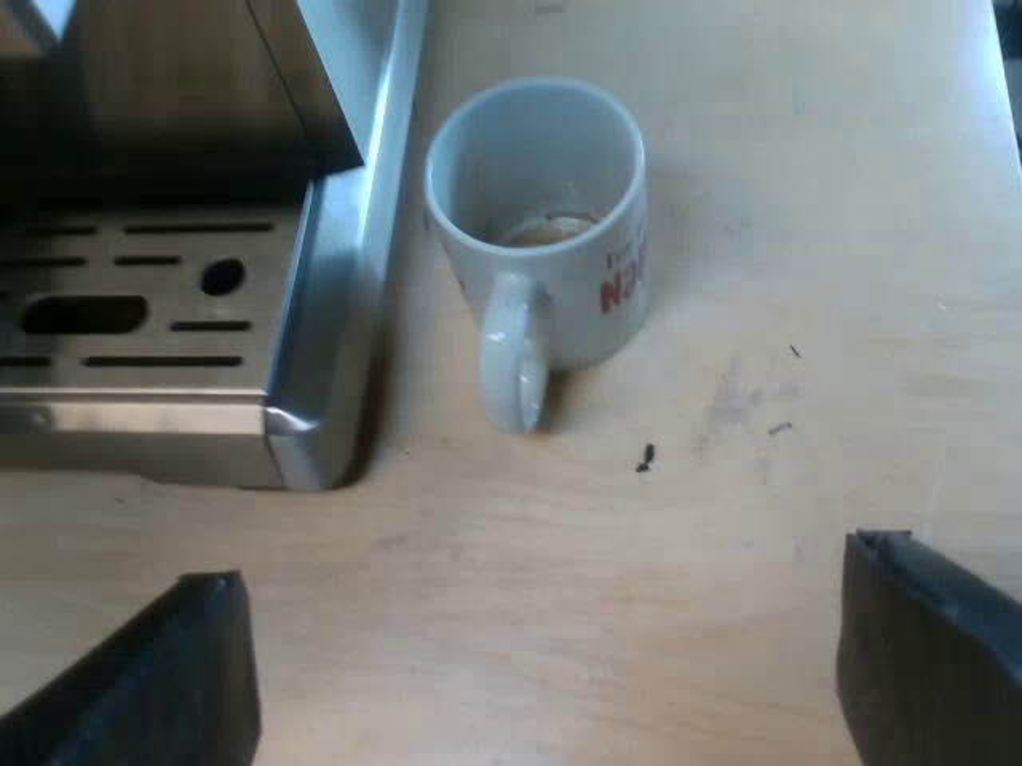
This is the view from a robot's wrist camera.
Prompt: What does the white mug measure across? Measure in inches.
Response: Approx. 2.9 in.

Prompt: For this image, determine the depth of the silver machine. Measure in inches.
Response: Approx. 16.4 in.

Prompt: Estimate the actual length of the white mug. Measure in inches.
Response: Approx. 4.7 in.

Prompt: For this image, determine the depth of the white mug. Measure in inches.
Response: Approx. 15.8 in.

